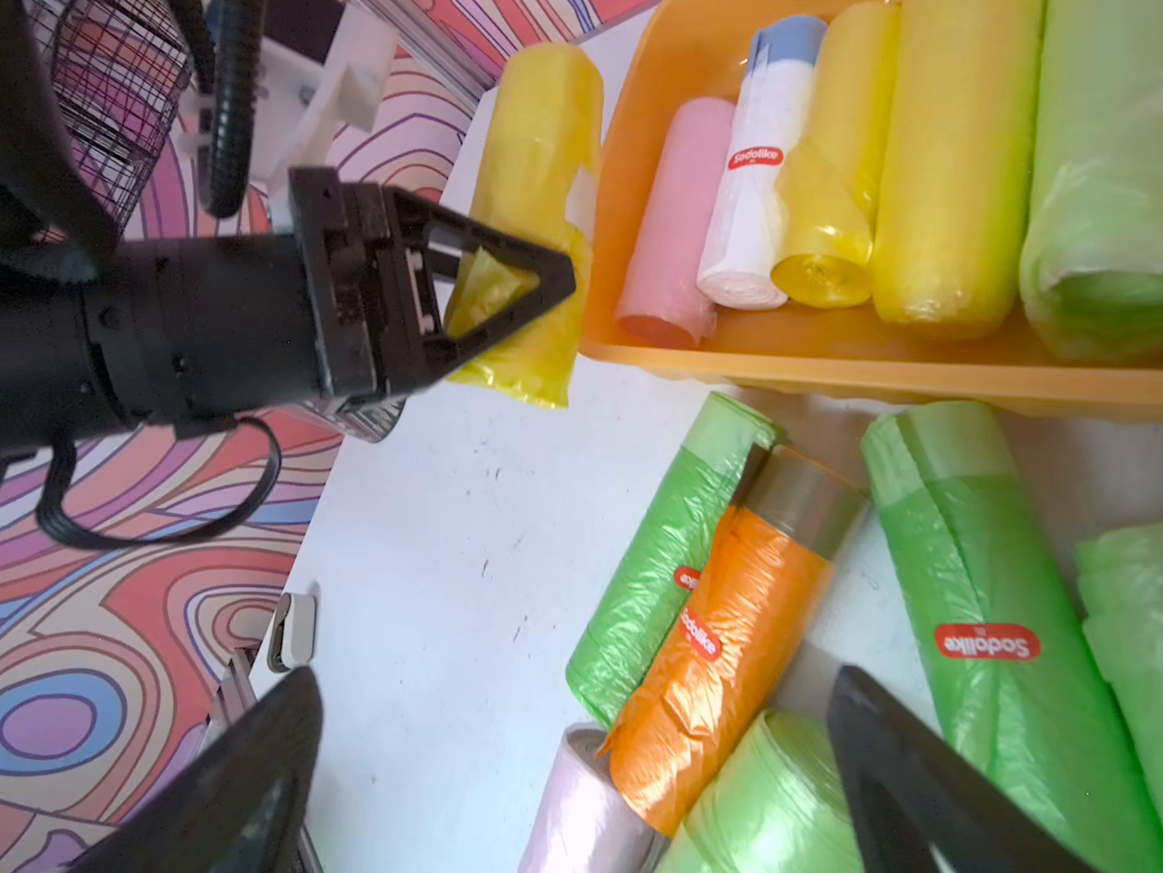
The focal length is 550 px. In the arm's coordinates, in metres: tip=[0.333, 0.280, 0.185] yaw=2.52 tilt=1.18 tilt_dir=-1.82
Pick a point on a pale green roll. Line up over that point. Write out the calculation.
Pale green roll: at (1139, 150)
Spot straight below the gripper: (882, 738)
Gap right in the image: about 0.128 m
Gap up in the image: about 0.135 m
Image right, in the arm's axes = (cos(yaw), sin(yaw)) = (cos(2.52), sin(2.52)) = (-0.813, 0.582)
Image up, in the arm's axes = (-sin(yaw), cos(yaw)) = (-0.582, -0.813)
Move = gap right * image right + gap up * image up = 0.128 * (-0.813, 0.582) + 0.135 * (-0.582, -0.813) = (-0.183, -0.035) m
Target = tip + move = (0.333, 0.280) + (-0.183, -0.035) = (0.150, 0.245) m
Distance to move = sqrt((-0.183)^2 + (-0.035)^2) = 0.186 m
Lined up to begin with (within 0.02 m)? 0.186 >= 0.02, so no
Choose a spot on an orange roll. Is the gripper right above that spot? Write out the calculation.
Orange roll: at (749, 611)
Spot straight below the gripper: (882, 738)
Gap right in the image: about -0.027 m
Gap up in the image: about 0.038 m
Image right, in the arm's axes = (cos(yaw), sin(yaw)) = (cos(2.52), sin(2.52)) = (-0.813, 0.582)
Image up, in the arm's axes = (-sin(yaw), cos(yaw)) = (-0.582, -0.813)
Move = gap right * image right + gap up * image up = -0.027 * (-0.813, 0.582) + 0.038 * (-0.582, -0.813) = (0.000, -0.047) m
Target = tip + move = (0.333, 0.280) + (0.000, -0.047) = (0.333, 0.233) m
Distance to move = sqrt(0.000^2 + (-0.047)^2) = 0.047 m
Lined up (within 0.02 m)? 0.047 >= 0.02, so no
